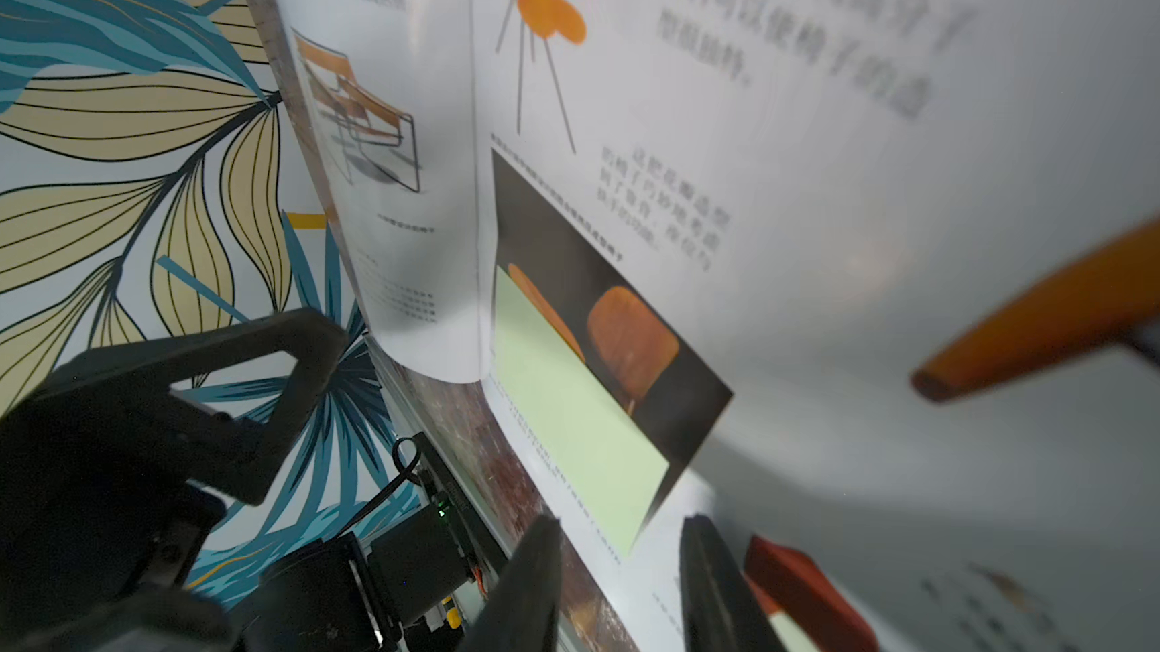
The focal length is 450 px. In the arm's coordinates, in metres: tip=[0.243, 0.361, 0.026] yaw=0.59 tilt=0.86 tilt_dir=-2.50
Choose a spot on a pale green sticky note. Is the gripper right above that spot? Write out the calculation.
Pale green sticky note: pixel (612, 466)
Going straight down, the gripper lands at: (672, 492)
Error right in the picture ~ -0.022 m
Error up in the picture ~ -0.012 m, after correcting for the viewing angle (in raw pixels, the point is above the landing spot)
Picture right, in the arm's axes = (cos(yaw), sin(yaw)) = (cos(0.59), sin(0.59)) = (0.831, 0.556)
Picture up, in the arm's axes = (-sin(yaw), cos(yaw)) = (-0.556, 0.831)
Move = error right * picture right + error up * picture up = -0.022 * (0.831, 0.556) + (-0.012) * (-0.556, 0.831) = (-0.012, -0.022) m
Target = tip + move = (0.243, 0.361) + (-0.012, -0.022) = (0.231, 0.339) m
Distance to move = sqrt((-0.012)**2 + (-0.022)**2) = 0.025 m
Lined up (within 0.02 m)? 0.025 >= 0.02, so no
